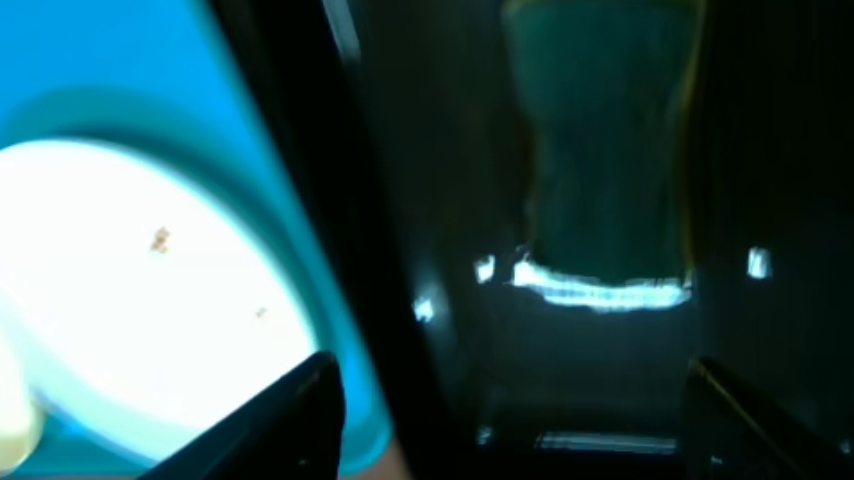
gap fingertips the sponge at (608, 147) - 12.1 centimeters
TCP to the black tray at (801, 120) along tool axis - 10.2 centimeters
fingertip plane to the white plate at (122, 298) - 16.4 centimeters
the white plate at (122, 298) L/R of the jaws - left
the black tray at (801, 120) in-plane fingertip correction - right 9.2 centimeters, up 1.0 centimeters
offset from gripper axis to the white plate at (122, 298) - left 19.7 centimeters, down 10.8 centimeters
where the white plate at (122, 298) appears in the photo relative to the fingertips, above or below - above
